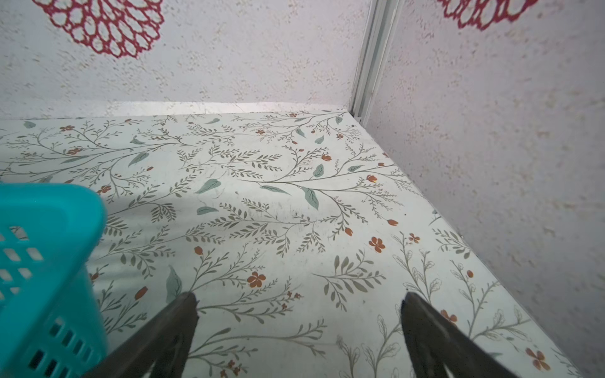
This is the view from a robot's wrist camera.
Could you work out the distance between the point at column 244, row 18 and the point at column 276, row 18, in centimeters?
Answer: approx. 5.8 cm
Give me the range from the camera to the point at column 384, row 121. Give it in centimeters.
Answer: approx. 44.9 cm
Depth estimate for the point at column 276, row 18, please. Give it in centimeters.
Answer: approx. 39.0 cm
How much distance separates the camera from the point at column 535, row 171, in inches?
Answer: approx. 8.7 in
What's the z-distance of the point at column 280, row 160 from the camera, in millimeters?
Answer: approx. 317 mm
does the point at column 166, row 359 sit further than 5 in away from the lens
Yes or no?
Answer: no
